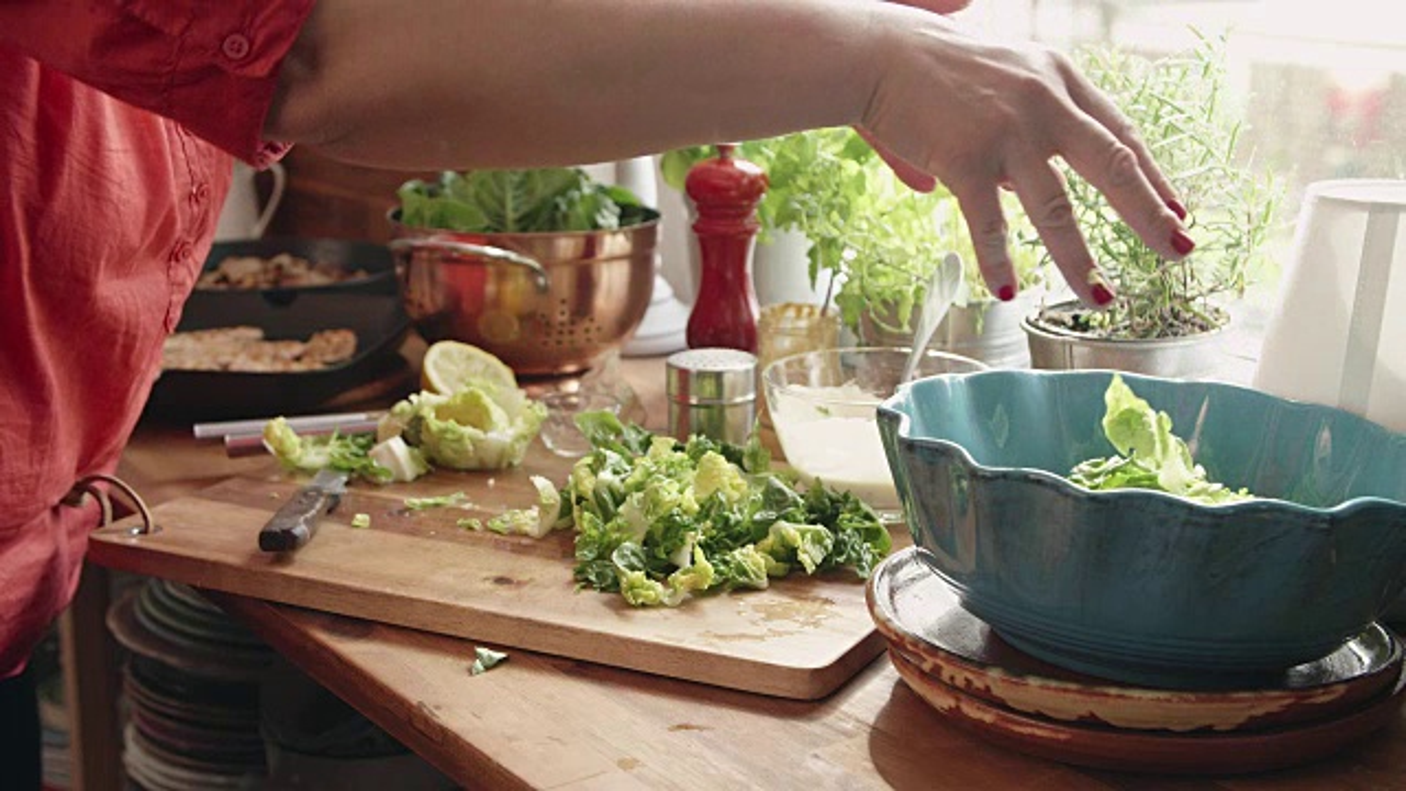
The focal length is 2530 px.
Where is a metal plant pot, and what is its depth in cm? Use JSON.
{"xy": [1121, 352], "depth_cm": 191.8}
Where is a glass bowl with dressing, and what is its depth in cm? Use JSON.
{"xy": [844, 414], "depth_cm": 200.6}
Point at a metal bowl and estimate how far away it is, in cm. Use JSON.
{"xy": [528, 291], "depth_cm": 239.1}
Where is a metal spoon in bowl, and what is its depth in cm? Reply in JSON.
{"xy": [934, 308], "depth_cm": 201.3}
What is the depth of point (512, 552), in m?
1.92
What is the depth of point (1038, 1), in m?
2.34
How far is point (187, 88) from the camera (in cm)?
151.8
